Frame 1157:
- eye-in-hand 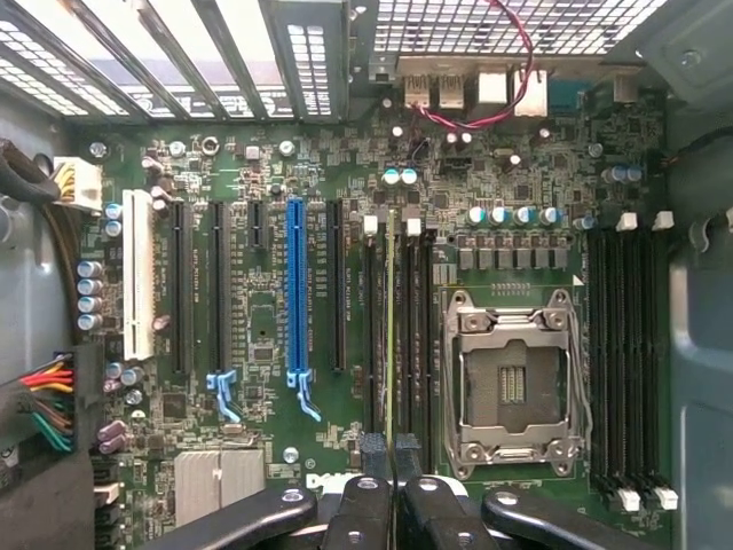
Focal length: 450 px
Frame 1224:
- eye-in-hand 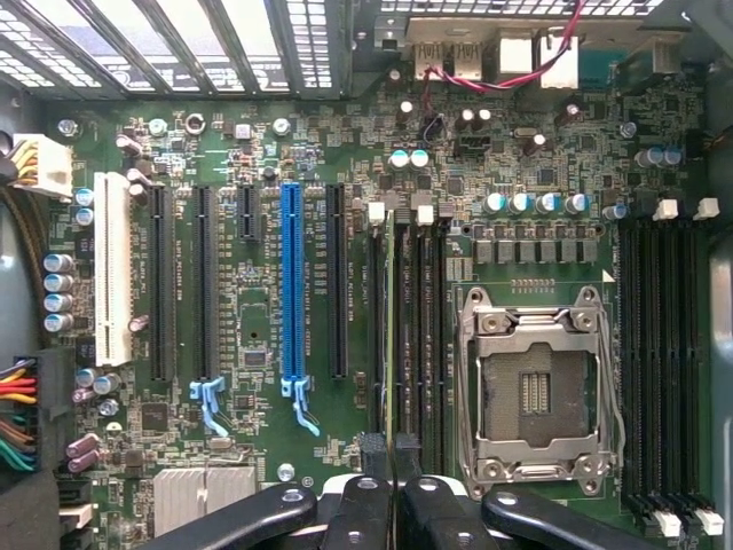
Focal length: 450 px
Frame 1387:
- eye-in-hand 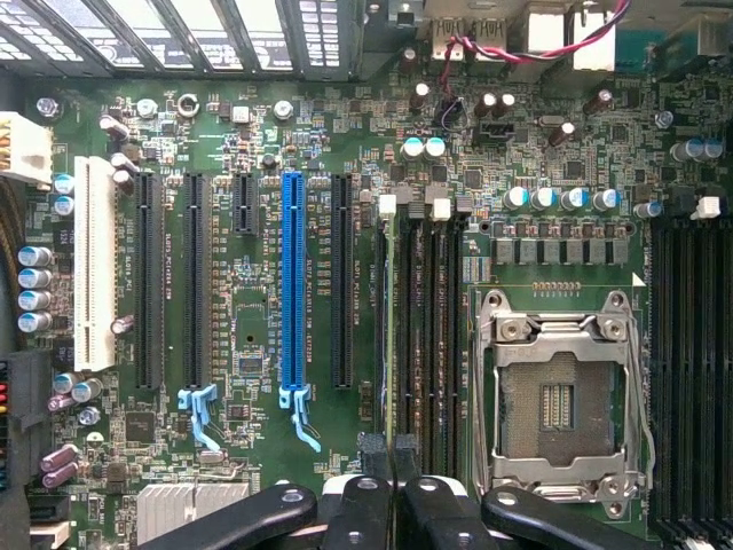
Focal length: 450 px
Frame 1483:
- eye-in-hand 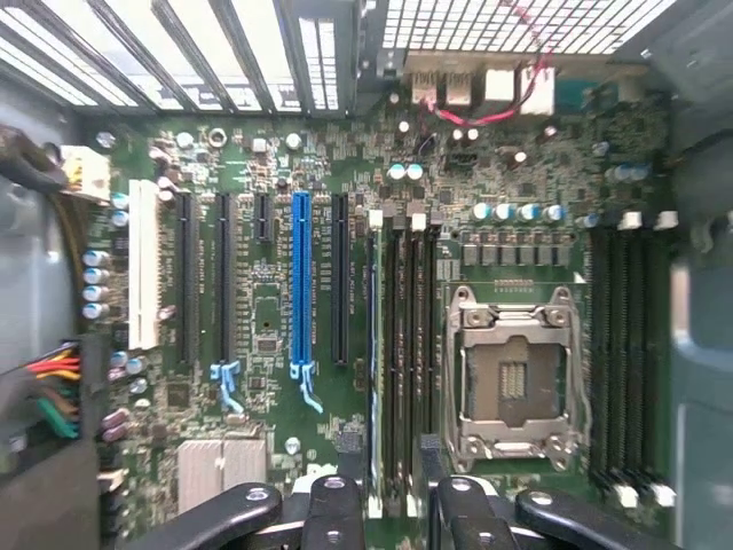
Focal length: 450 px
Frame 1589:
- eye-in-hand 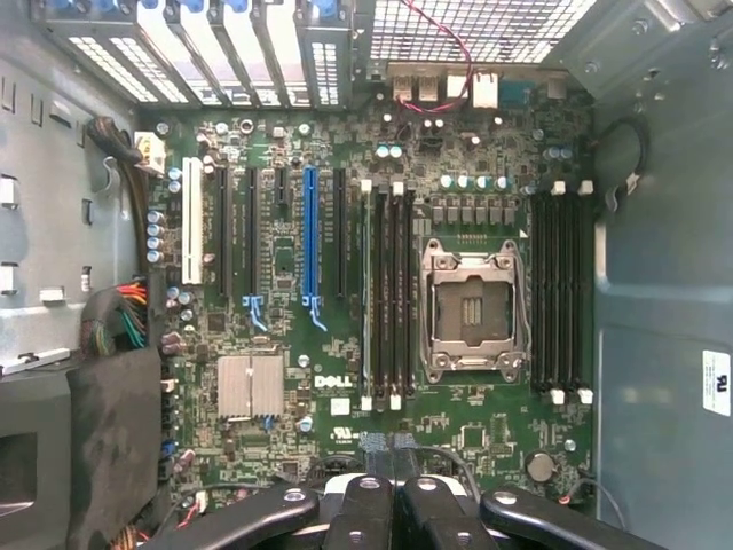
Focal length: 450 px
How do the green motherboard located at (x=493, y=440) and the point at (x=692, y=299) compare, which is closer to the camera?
The point at (x=692, y=299), it seems.
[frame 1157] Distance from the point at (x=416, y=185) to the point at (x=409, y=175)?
Close to 1.0 cm.
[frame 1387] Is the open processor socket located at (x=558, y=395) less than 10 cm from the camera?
no
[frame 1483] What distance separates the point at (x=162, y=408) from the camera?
About 24.3 cm.
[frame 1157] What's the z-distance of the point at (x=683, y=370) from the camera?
Approximately 24.5 cm.
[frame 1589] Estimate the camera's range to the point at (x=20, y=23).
20.6 cm or so.
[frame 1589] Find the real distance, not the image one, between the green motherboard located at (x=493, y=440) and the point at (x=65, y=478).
My estimate is 26.4 cm.
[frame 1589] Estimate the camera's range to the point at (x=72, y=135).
Roughly 24.4 cm from the viewpoint.
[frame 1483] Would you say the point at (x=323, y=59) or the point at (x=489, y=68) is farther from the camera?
It would be the point at (x=489, y=68).
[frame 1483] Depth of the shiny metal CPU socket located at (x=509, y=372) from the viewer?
Roughly 24.9 cm.
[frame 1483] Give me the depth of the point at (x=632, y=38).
20.1 cm, roughly.
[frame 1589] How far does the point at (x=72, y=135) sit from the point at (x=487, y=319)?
Just about 28.3 cm.
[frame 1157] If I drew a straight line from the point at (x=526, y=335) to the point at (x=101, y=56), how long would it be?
They're about 23.1 cm apart.
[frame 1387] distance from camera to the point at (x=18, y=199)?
18.7 cm, roughly.
